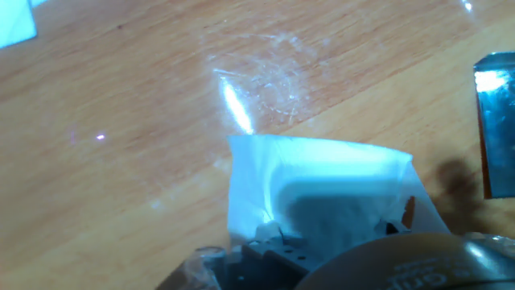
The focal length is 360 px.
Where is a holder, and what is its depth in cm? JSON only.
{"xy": [495, 121], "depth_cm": 26.0}
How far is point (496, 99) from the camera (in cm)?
26.0
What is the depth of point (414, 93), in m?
0.264
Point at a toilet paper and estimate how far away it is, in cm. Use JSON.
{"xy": [323, 189], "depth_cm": 25.2}
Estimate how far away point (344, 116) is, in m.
0.265
